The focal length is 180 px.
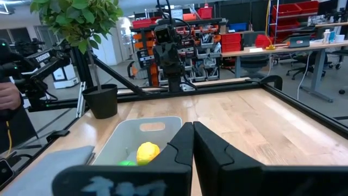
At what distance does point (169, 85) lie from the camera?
0.745 m

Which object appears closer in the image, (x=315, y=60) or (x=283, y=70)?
(x=315, y=60)

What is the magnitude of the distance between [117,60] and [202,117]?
5.265 m

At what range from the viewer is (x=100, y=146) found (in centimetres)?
45.3

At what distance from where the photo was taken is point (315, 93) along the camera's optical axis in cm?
277.7

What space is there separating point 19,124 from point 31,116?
98.2 cm

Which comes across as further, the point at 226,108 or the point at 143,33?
the point at 143,33

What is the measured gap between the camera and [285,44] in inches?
102.61

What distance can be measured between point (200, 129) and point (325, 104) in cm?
317.6

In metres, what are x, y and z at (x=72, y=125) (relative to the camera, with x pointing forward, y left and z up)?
(0.586, 0.345, -0.087)

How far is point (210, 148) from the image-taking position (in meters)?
0.070

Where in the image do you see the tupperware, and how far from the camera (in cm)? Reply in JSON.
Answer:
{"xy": [142, 132], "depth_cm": 39.6}

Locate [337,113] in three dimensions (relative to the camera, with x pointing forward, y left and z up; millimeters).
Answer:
(2198, -2057, -184)

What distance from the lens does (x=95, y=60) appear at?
0.676m

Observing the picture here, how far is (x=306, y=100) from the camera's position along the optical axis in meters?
2.628

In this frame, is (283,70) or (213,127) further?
(283,70)

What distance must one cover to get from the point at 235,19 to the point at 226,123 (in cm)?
487.6

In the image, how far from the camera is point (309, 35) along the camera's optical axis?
2.381 metres
